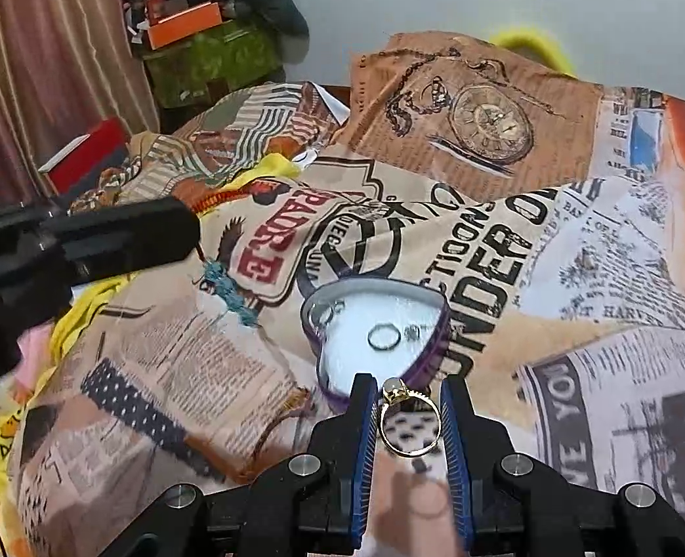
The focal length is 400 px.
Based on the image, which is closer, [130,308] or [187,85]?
[130,308]

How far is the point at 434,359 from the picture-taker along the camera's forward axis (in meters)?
0.25

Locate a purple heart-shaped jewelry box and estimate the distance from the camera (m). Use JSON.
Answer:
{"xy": [376, 334], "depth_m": 0.264}

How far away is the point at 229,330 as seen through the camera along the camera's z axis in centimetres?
30.5

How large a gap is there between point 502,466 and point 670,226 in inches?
15.39

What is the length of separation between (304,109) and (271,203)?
662 mm

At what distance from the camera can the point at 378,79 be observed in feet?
1.81

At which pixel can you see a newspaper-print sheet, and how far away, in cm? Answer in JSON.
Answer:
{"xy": [645, 275], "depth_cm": 27.4}

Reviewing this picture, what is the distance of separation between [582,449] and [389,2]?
4.958 ft

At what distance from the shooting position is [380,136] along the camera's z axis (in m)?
0.53

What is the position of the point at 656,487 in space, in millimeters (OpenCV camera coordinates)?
(164, 114, 147)

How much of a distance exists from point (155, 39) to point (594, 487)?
1.65 meters

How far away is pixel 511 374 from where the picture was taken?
22.8 cm

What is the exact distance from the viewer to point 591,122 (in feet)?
1.74

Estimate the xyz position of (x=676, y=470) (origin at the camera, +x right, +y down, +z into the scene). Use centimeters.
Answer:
(18.3, 11.0, 15.0)

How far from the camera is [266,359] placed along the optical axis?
0.29 meters

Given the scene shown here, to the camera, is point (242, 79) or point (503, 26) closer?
point (503, 26)

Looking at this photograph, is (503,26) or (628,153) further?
(503,26)

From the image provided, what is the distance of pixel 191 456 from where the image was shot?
233mm

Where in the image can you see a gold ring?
[409,426]
